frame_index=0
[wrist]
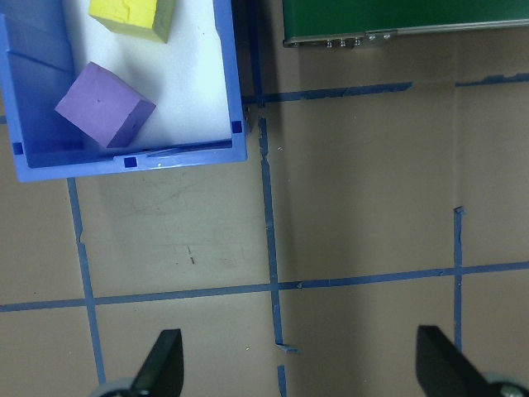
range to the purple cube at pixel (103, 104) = 366 mm.
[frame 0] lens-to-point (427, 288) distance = 497 mm.
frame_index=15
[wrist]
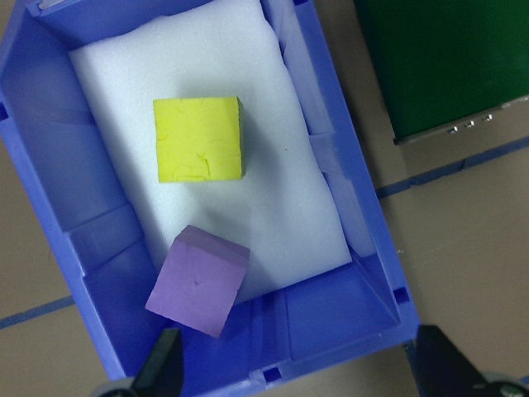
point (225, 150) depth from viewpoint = 277 mm.
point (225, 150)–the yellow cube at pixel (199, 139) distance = 20 mm.
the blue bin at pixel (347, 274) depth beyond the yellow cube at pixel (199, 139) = 61 mm.
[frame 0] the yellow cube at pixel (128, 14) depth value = 359 mm.
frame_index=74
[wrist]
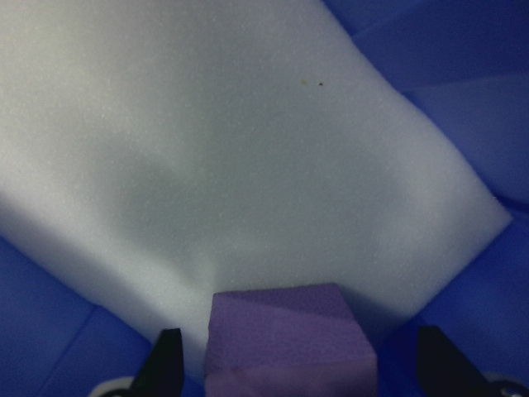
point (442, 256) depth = 189 mm.
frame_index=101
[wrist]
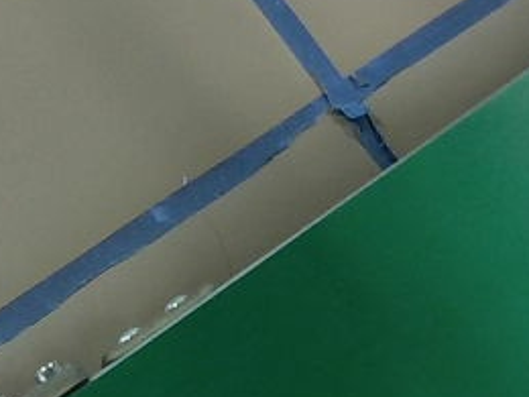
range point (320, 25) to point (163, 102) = 64 mm.
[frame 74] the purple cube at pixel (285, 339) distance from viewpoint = 143 mm.
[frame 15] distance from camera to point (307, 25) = 220 mm.
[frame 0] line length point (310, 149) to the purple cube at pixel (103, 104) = 234 mm.
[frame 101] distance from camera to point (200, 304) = 234 mm.
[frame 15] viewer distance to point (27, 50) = 269 mm.
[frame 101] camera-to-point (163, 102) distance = 324 mm.
